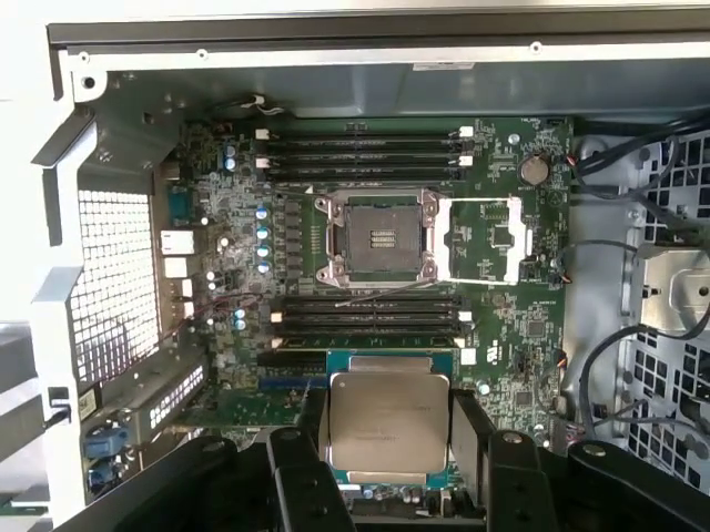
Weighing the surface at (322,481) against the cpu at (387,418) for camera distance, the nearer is the surface at (322,481).
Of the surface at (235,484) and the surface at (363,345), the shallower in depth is the surface at (235,484).
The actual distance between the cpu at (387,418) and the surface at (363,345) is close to 17.9cm.
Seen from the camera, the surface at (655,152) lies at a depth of 33.4cm.
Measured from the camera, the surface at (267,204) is 33.9cm away.
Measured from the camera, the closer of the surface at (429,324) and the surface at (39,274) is the surface at (39,274).
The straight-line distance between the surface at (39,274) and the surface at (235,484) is 17.0cm.
